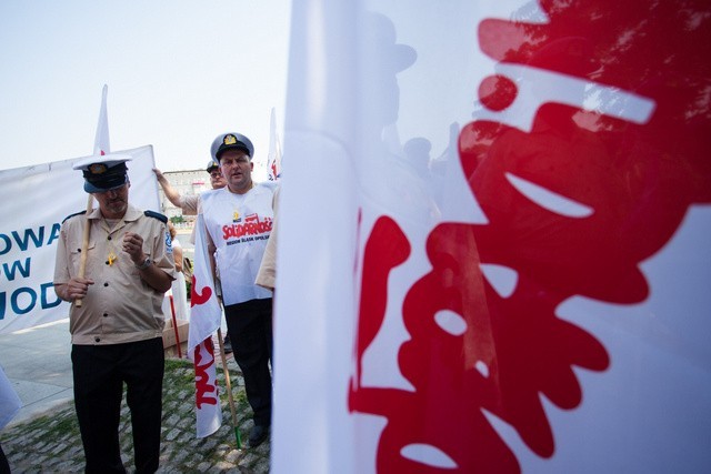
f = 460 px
As seen in the photo, which lies farther from the camera: the man in white t-shirt near 242,264 or the white and navy captain hat near 103,171? Answer: the man in white t-shirt
Which object has the greater depth, the wooden flag pole near 229,390 or the beige uniform shirt near 113,279? Answer: the wooden flag pole
What is the distance between the camera and the spot at pixel 598,258, in m? Answer: 1.04 m
Estimate the depth separation of the red and white flag near 203,339 relative to the spot at pixel 614,207. Answer in m. Answer: 1.60 m
Give the depth of the black trousers near 253,352 relative to the camera. Answer in m. Answer: 2.74 m
Camera distance of the spot at pixel 292,343, in m? Answer: 0.92 m
So is the spot at pixel 517,27 further from the camera than 0.5 m, would you say? True or false? Answer: true
